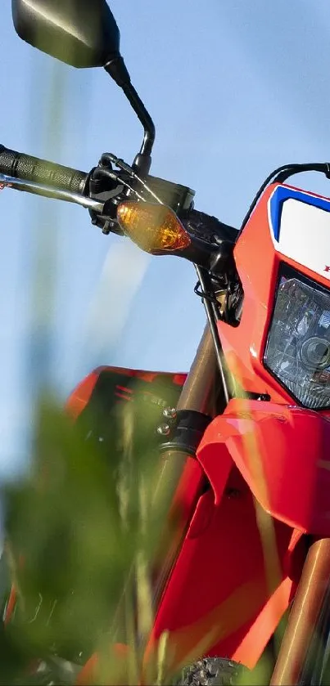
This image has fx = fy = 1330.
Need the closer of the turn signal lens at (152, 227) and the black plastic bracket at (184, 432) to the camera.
The closer one is the turn signal lens.

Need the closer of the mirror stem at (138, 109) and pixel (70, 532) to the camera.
The closer one is pixel (70, 532).

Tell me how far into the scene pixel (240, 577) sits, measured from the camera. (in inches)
63.3 in.

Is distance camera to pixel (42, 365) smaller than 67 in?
Yes

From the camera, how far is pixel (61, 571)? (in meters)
Its depth is about 1.010 m.

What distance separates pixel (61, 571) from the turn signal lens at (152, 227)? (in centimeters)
Around 49.1 cm, point to point.

